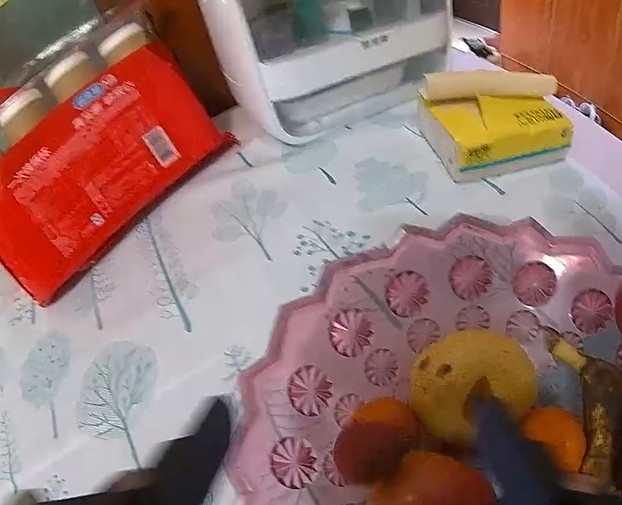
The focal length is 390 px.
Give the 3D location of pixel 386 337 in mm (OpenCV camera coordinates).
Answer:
(46, 52, 235)

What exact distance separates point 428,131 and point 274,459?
33.1 centimetres

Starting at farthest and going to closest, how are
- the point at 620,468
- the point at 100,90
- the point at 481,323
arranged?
the point at 100,90 → the point at 481,323 → the point at 620,468

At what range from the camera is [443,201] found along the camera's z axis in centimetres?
33.8

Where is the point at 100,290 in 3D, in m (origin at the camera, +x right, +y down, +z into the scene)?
(-0.221, 0.033, 0.368)

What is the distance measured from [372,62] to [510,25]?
1887mm

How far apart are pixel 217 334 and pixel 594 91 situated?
76.22 inches

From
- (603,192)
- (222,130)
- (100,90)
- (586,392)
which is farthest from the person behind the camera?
(222,130)

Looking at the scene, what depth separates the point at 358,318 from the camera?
0.760ft

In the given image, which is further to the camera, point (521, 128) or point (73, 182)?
point (73, 182)

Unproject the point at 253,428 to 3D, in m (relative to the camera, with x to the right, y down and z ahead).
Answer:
(-0.031, 0.089, 0.186)

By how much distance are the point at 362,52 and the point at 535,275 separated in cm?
27.0

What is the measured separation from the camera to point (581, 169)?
33.0 centimetres

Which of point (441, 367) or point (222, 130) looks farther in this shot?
point (222, 130)

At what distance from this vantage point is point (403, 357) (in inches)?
9.23

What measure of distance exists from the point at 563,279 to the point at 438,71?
330 millimetres

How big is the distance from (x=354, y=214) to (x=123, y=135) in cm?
25.1

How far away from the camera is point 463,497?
0.140m

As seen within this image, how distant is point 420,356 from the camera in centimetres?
20.4

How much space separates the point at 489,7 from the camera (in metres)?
2.154

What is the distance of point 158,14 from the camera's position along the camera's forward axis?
0.406 meters

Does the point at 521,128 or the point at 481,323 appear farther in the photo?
the point at 521,128

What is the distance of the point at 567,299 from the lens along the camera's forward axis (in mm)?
210
